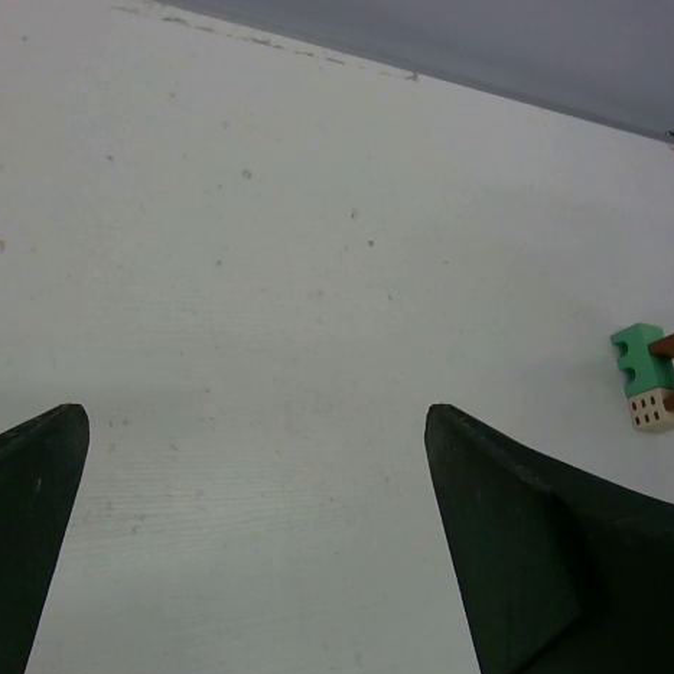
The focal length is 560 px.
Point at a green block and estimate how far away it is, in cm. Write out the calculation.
Position in the image: (645, 371)
Opposite edges: (634, 325), (652, 388)
Size in pixels = √((652 - 634)² + (388 - 325)²) = 66 px
True size ≈ 5.8 cm
Distance from the camera = focal length × true size / size in pixels = 560 × 5.8 / 66 = 49.2 cm
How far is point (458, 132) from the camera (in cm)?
54.5
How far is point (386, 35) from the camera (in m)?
0.56
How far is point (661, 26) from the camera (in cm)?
59.4
